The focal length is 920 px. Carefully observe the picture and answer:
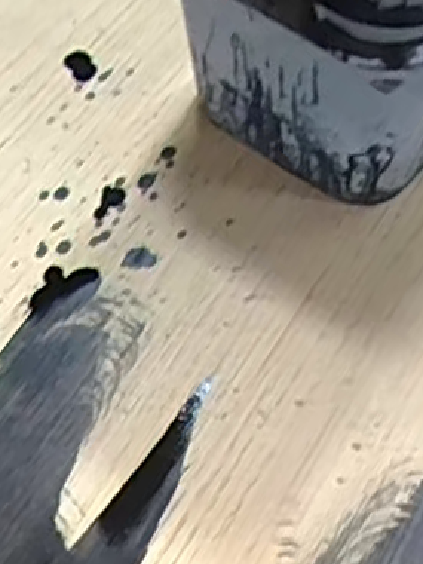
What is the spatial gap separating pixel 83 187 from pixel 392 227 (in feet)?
0.705

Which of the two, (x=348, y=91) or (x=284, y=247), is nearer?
(x=348, y=91)

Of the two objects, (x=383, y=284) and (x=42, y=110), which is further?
(x=42, y=110)

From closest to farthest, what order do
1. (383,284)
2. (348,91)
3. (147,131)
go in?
(348,91), (383,284), (147,131)

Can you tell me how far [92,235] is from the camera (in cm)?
62.7

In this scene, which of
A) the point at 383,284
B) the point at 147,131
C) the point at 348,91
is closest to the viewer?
the point at 348,91

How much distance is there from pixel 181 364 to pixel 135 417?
0.044 metres

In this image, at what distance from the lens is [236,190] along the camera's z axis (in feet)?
2.077

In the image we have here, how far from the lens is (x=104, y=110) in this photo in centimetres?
67.9

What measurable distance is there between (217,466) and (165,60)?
32.9cm

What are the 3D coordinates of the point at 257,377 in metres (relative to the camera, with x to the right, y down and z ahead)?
(0.028, 0.058, 0.564)

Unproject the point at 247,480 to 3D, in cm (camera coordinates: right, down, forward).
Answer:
(2.1, 11.4, 53.3)

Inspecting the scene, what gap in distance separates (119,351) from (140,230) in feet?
0.297

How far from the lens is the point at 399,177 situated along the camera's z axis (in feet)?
2.014

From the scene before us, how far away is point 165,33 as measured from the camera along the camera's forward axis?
713 mm

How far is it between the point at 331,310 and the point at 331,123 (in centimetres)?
11.8

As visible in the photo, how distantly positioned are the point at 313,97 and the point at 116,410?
224mm

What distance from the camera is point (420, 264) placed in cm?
60.4

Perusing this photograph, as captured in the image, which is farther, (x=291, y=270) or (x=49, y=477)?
(x=291, y=270)

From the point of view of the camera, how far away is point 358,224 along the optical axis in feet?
2.022

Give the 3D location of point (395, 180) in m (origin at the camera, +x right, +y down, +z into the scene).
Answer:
(0.123, -0.068, 0.612)

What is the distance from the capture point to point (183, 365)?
0.571 meters

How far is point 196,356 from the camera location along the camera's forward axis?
0.573 m
